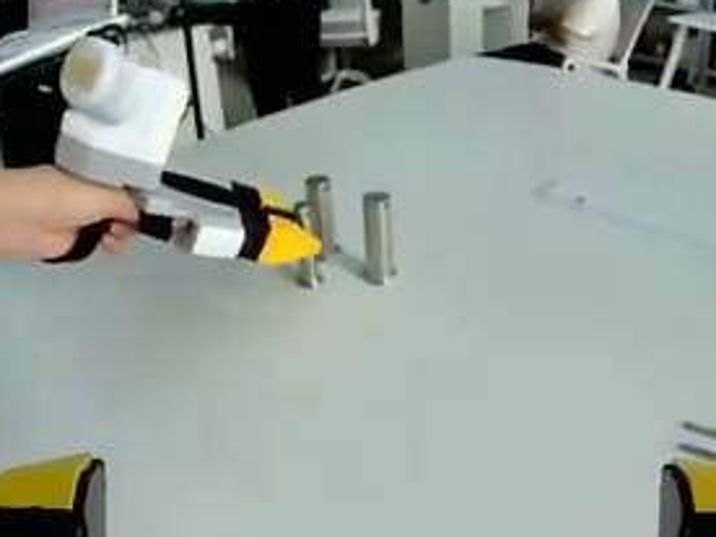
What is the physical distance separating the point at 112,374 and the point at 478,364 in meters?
0.23

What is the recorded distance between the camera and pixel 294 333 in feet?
1.15

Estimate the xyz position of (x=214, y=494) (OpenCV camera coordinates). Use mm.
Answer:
(-69, 110, 244)

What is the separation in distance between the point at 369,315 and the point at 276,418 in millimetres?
106

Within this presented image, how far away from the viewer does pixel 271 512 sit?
0.772 feet

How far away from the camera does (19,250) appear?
26.6 centimetres

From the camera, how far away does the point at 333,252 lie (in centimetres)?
43.0

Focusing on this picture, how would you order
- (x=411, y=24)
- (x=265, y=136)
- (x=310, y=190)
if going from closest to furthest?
1. (x=310, y=190)
2. (x=265, y=136)
3. (x=411, y=24)

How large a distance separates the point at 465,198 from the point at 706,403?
0.30m

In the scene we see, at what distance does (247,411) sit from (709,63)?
4.68 meters

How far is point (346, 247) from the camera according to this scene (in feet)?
1.45

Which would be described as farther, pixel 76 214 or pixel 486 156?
pixel 486 156

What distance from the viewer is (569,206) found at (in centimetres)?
48.5

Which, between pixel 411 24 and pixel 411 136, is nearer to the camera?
pixel 411 136

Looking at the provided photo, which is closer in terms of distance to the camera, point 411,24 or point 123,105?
point 123,105

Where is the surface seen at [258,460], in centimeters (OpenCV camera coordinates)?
(-5.0, 9.8, 26.3)

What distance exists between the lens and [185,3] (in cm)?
179.2

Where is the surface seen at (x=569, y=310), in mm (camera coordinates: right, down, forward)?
(143, 30, 353)

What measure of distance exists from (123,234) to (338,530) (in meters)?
0.21

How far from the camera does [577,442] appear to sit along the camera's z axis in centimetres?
25.8

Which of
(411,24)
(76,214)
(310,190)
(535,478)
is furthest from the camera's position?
(411,24)

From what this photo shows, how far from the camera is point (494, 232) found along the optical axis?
450 mm

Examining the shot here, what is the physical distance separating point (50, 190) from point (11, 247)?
0.133 ft
